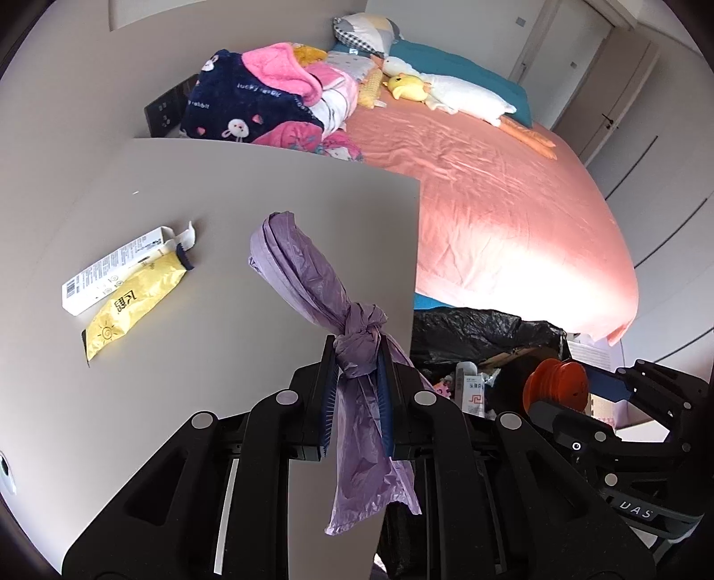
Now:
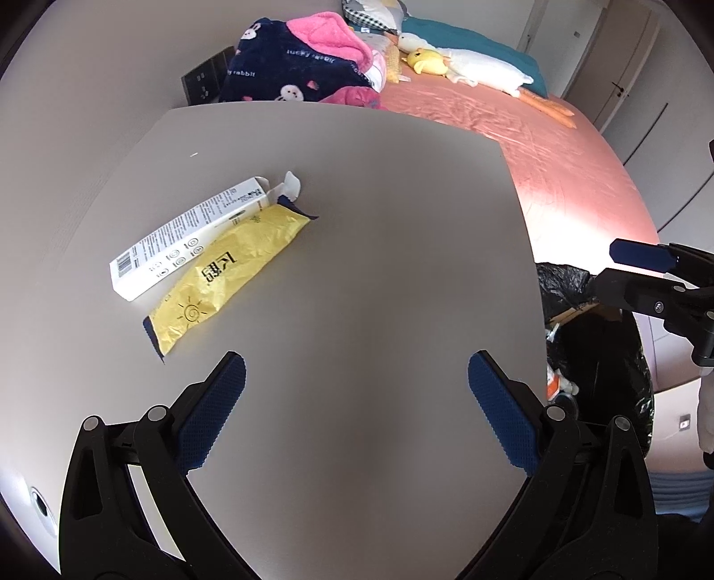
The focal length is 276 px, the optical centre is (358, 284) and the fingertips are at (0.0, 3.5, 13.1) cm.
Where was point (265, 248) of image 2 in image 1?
[155, 291]
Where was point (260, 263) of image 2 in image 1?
[153, 301]
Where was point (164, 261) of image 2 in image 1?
[95, 290]
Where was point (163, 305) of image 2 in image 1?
[91, 324]
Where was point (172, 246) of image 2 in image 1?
[100, 280]
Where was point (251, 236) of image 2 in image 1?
[147, 280]
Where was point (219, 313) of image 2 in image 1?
[127, 335]
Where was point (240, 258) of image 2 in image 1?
[138, 297]
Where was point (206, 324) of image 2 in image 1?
[117, 342]
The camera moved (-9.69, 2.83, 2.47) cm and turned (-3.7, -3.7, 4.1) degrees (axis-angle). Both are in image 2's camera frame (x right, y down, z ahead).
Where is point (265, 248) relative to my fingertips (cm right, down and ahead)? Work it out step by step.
Same point in image 1: (155, 291)
Lens distortion: too large to triangulate
Depth ~ 17.1 cm
Right of the camera ~ -6.0 cm
Down from the camera ~ -2.3 cm
Offset = (right, down, depth) - fingertips = (-6.0, -2.3, 17.1) - (0.0, 3.5, 13.1) = (-6.0, -5.8, 4.0) cm
Is that point where the fingertips would close? no
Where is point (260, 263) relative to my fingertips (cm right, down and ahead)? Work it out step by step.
Same point in image 1: (153, 301)
Lens distortion: too large to triangulate
Depth ~ 17.6 cm
Right of the camera ~ -6.5 cm
Down from the camera ~ -1.4 cm
Offset = (right, down, depth) - fingertips = (-6.5, -1.4, 17.6) - (0.0, 3.5, 13.1) = (-6.5, -4.9, 4.5) cm
Is that point where the fingertips would close? no
